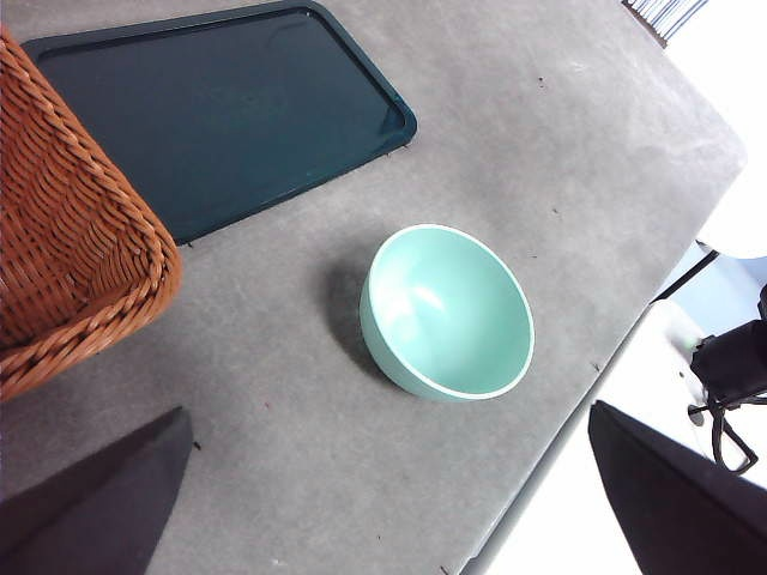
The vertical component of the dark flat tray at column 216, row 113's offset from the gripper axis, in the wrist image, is 5 cm up.
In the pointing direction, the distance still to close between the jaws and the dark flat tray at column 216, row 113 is 30 cm.
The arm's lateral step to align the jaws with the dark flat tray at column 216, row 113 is 13 cm to the left.
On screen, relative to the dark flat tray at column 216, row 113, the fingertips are lower.
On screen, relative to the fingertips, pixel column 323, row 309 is higher.
